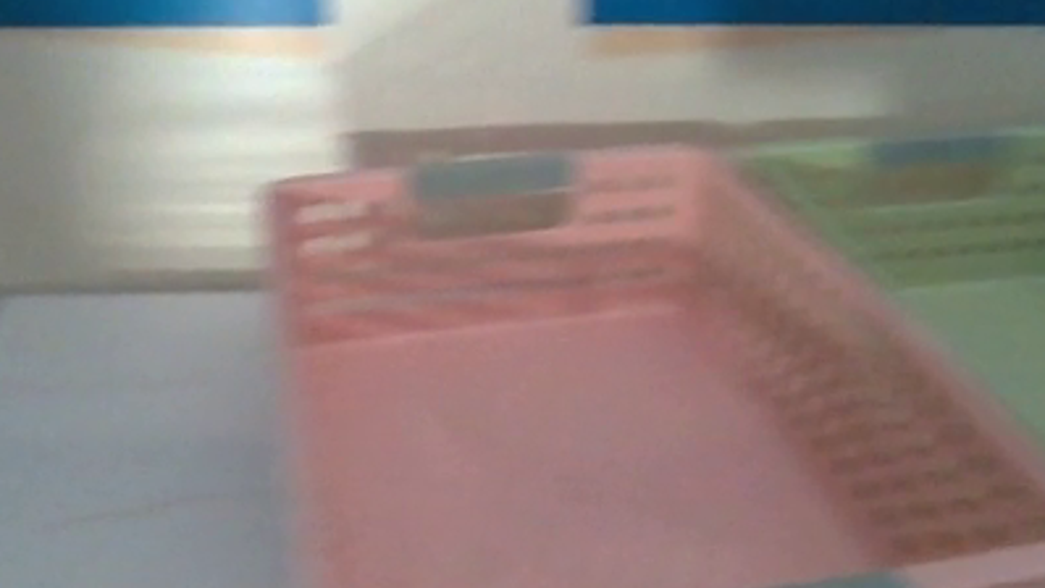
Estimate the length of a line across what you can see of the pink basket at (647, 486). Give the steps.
Physical span ~ 21.0 cm
Edge pixels: (298, 485), (1006, 419)
Span in the image = sqrt((1006 - 298)**2 + (485 - 419)**2) = 711 px
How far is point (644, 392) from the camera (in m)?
0.46
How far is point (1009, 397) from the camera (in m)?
0.46
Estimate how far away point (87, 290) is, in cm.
58.7
